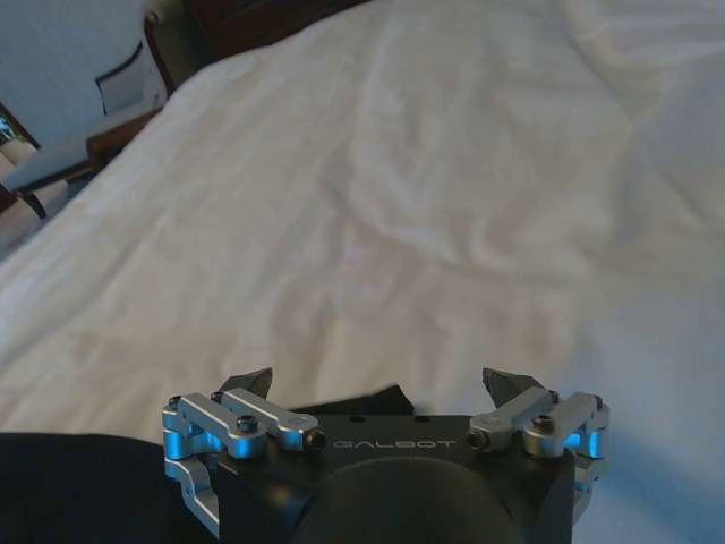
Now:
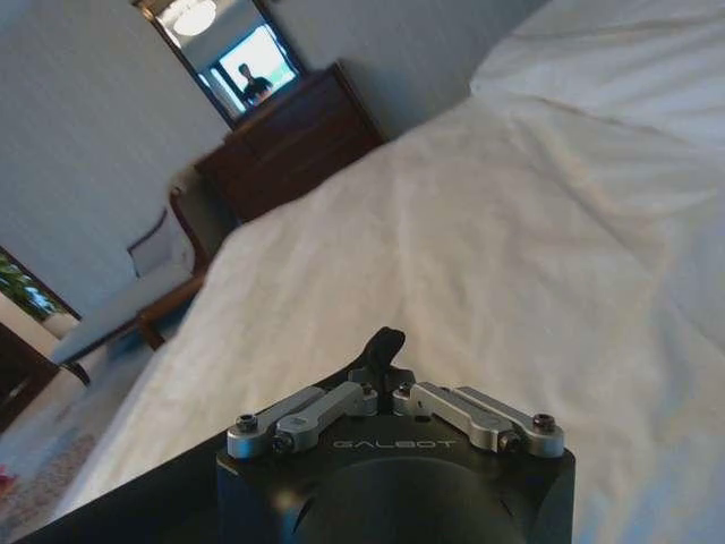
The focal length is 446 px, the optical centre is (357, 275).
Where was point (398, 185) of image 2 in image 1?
[387, 29]
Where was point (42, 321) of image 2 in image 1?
[1, 145]
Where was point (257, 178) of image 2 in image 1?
[248, 25]
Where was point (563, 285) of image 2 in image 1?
[530, 130]
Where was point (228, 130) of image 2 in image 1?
out of view
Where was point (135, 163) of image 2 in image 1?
out of view
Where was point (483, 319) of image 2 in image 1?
[429, 157]
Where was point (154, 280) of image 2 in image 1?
[121, 120]
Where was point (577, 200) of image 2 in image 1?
[577, 49]
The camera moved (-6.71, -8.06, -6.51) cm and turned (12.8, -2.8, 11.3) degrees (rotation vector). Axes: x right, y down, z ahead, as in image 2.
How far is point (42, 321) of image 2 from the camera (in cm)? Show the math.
Match in image 1: (1, 145)
Lens distortion: small
Corrected for the turn = (1, 145) rotated by (-12.8, 2.8, -11.3) degrees = (34, 315)
Shift in x = 34 - 42 = -8 px, too small to triangulate
Estimated depth ≈ 475.9 cm
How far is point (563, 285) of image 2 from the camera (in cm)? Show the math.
Match in image 1: (530, 130)
Lens distortion: small
Corrected for the turn = (530, 130) rotated by (-12.8, 2.8, -11.3) degrees = (524, 201)
Shift in y = 201 - 285 = -84 px
Pixels from centre = 201 - 275 = -74 px
Depth = (focal length · move down - pixels from centre · move ahead) / shift = (446 · (-8.06) - (-74) · (-6.51)) / (-84) = (-3594.76 - 481.74) / (-84) = -4076.5 / (-84) = 48.5 cm
